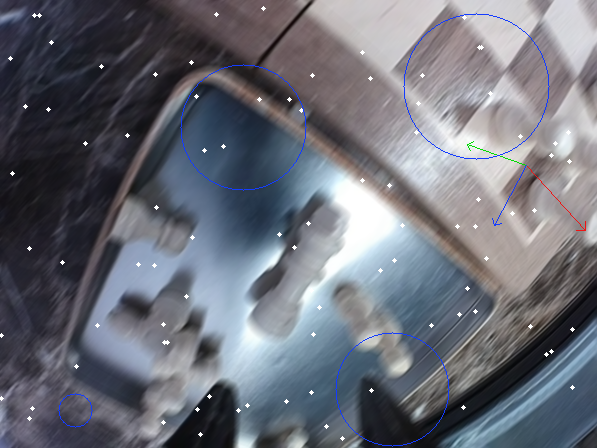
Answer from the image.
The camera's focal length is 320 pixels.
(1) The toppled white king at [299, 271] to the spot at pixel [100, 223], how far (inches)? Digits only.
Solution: 3.2
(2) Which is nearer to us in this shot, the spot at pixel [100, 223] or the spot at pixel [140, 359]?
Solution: spot at pixel [100, 223]
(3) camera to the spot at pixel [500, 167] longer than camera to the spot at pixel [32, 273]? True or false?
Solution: false
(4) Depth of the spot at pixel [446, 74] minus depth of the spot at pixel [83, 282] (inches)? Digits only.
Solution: -1.3
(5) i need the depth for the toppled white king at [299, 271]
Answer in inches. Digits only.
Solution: 4.4
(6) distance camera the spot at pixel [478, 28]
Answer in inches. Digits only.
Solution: 3.0
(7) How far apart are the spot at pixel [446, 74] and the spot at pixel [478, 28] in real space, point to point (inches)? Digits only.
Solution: 0.8
